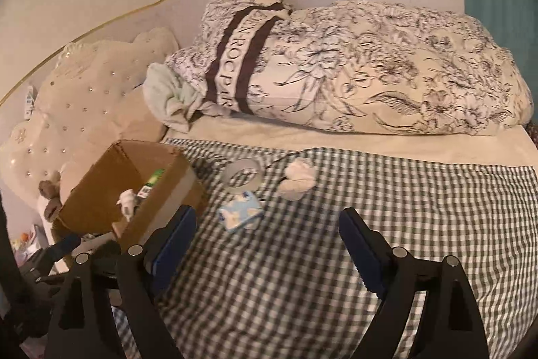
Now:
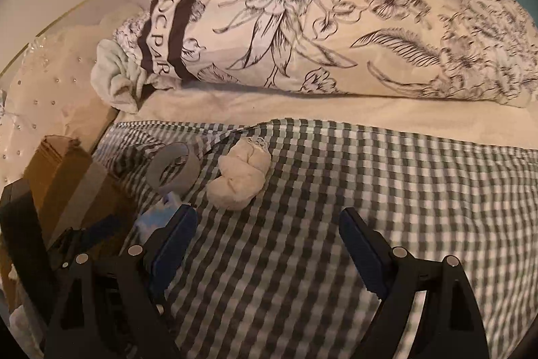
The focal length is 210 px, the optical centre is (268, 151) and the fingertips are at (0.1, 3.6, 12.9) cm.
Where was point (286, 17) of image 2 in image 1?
[324, 81]
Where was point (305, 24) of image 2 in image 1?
[335, 86]
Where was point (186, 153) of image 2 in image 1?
[251, 167]
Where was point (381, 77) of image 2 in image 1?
[381, 122]
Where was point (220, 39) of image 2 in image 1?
[279, 90]
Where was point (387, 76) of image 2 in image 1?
[385, 121]
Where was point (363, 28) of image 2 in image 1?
[372, 91]
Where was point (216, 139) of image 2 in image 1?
[274, 158]
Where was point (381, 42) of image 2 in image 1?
[383, 100]
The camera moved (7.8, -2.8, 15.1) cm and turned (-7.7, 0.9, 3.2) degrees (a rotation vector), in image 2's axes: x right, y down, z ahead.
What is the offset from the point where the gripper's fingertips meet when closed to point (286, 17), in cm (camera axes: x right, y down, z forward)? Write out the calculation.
Same point in image 1: (324, 81)
Lens distortion: too large to triangulate
Estimated depth ≈ 24.0 cm
Right of the camera ≈ 2.3 cm
Down from the camera ≈ -18.1 cm
Offset = (right, down, depth) - fingertips = (2.3, -18.1, 24.0) - (0.1, 3.6, 12.9) = (2.2, -21.7, 11.1) cm
Between the fingers? no
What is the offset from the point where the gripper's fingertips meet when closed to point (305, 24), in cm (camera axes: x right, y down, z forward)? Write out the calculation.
Same point in image 1: (335, 86)
Lens distortion: too large to triangulate
Estimated depth ≈ 23.9 cm
Right of the camera ≈ 4.8 cm
Down from the camera ≈ -17.0 cm
Offset = (right, down, depth) - fingertips = (4.8, -17.0, 23.9) - (0.1, 3.6, 12.9) = (4.7, -20.6, 11.0) cm
Between the fingers? no
